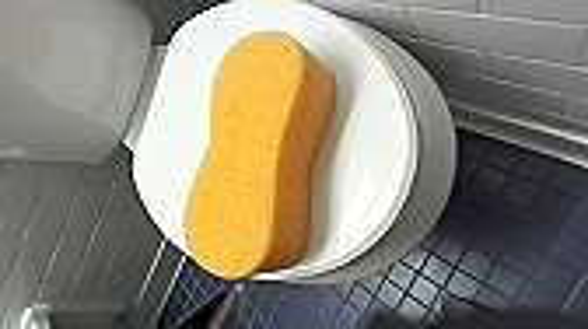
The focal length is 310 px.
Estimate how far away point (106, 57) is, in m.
0.493
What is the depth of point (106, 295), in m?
1.001
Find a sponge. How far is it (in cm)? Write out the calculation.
Position in the image: (246, 204)
Endpoints: (236, 276), (284, 32)
Size in pixels = sqrt((284 - 236)**2 + (276 - 32)**2) = 249 px
Actual size ~ 22.3 cm
Depth = focal length * actual size / size in pixels = 310 * 22.3 / 249 = 27.8 cm
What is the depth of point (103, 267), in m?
0.947
